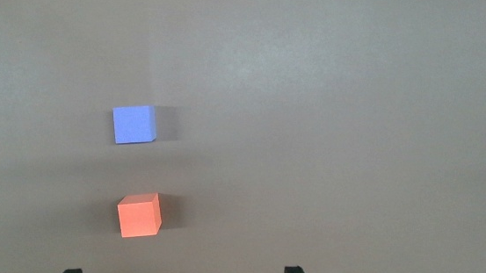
[INFO] the orange block located at (139, 210) width across: 7 centimetres.
[INFO] estimated width of the blue block located at (133, 121): 7 centimetres.
[INFO] range to the blue block located at (133, 121): 57 centimetres.
[INFO] distance camera to the orange block located at (139, 210): 60 centimetres.
